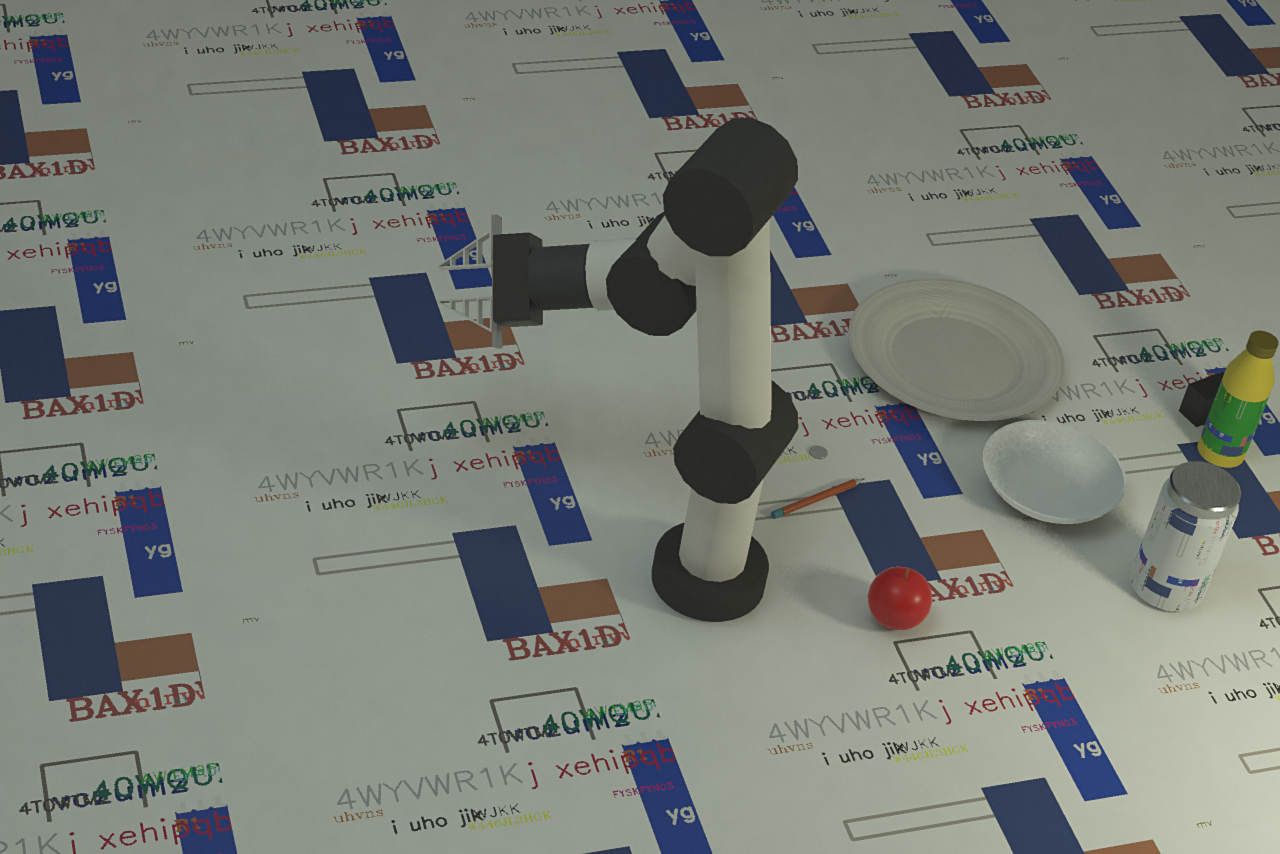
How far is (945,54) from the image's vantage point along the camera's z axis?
3026 millimetres

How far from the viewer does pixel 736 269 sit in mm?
1993

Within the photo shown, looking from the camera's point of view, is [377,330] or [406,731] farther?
[377,330]

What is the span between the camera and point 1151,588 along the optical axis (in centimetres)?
230.1

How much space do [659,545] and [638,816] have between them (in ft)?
1.00

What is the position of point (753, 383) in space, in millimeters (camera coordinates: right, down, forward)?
(100, -38, 2071)

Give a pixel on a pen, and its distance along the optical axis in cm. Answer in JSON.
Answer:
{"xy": [815, 498], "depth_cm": 236.5}

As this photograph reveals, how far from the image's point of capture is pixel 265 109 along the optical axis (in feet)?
9.05

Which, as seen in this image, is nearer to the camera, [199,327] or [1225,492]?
[1225,492]

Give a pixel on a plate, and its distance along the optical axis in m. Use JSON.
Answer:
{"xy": [956, 349], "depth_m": 2.574}

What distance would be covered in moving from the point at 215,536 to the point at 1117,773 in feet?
2.86

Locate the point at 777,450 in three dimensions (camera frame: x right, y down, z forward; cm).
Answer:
(12.5, 2.1, 212.7)

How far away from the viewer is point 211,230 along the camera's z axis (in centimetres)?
257.9

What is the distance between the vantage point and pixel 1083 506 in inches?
94.85

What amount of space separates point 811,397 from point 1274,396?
52.5cm

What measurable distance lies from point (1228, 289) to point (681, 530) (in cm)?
82.8

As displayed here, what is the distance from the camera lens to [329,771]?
2044mm

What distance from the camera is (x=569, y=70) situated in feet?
9.50

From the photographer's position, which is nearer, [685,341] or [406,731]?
[406,731]
